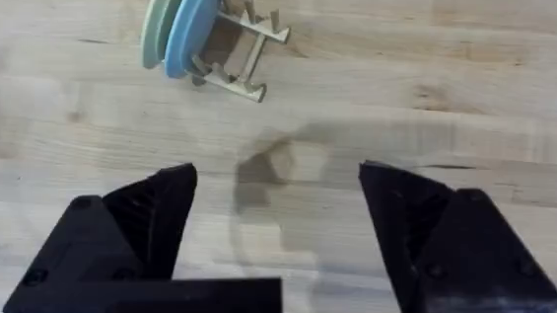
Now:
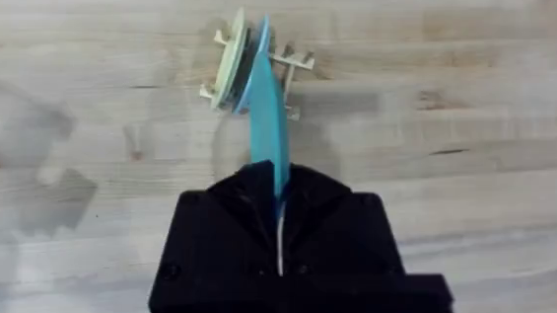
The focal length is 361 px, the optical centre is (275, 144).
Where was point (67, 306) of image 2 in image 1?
out of view
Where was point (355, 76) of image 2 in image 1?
[339, 57]
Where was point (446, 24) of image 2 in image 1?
[464, 7]
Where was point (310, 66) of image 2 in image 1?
[282, 38]
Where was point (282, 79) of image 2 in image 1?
[250, 51]
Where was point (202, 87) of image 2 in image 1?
hidden
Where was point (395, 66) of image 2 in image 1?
[392, 51]
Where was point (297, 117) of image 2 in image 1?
[257, 96]
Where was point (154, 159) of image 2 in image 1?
[91, 124]
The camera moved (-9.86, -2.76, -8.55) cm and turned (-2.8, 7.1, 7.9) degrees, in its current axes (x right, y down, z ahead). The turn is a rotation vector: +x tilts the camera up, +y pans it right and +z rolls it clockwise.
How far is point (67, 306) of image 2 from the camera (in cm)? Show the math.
In image 1: out of view, so can't triangulate
Estimated depth ≈ 44.1 cm
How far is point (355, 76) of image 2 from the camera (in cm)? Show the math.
In image 1: (339, 57)
Lens distortion: small
With the camera's turn undone = (339, 57) rotated by (2.8, -7.1, -7.9) degrees = (281, 34)
Parallax in x = 281 - 355 = -74 px
Pixels from centre = 281 - 275 = 6 px
Depth = (focal length · move right - pixels from centre · move ahead) / parallax = (361 · (-9.86) - 6 · (-8.55)) / (-74) = (-3559.46 - (-51.3)) / (-74) = -3508.16 / (-74) = 47.4 cm
